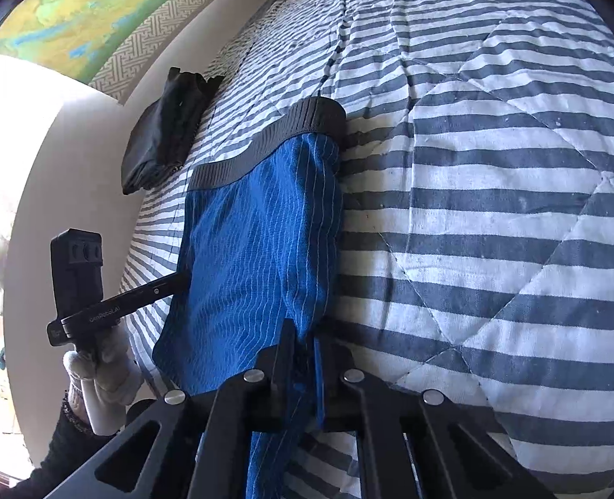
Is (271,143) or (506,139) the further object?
(271,143)

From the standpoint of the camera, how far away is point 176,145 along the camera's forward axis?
0.394 m

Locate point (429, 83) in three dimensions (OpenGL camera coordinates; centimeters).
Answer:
(7.6, 10.4, -12.2)

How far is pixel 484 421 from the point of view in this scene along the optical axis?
6.4 cm

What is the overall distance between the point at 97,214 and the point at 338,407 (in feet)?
2.552

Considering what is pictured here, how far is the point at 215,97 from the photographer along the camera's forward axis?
1.411ft

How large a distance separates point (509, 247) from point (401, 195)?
59 mm

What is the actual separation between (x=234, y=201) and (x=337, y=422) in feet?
0.570

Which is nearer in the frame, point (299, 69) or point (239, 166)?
point (239, 166)

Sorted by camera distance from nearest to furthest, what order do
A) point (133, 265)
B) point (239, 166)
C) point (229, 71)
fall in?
point (239, 166) < point (229, 71) < point (133, 265)

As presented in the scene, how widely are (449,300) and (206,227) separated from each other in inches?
7.74

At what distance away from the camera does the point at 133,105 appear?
54.6 cm

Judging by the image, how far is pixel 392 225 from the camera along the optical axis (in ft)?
0.391

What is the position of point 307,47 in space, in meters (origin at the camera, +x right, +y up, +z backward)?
(0.002, 0.248, -0.241)

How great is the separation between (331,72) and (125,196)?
2.244 ft

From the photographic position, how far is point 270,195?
0.151 meters

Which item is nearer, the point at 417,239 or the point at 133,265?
the point at 417,239

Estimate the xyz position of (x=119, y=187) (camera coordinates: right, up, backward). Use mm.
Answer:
(-538, 186, -578)

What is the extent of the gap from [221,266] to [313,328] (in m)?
0.106

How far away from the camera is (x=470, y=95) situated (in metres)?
0.102

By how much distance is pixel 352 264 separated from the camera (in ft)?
0.416

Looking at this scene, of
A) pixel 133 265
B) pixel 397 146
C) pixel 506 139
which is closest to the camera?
pixel 506 139

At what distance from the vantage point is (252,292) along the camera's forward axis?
15.2cm
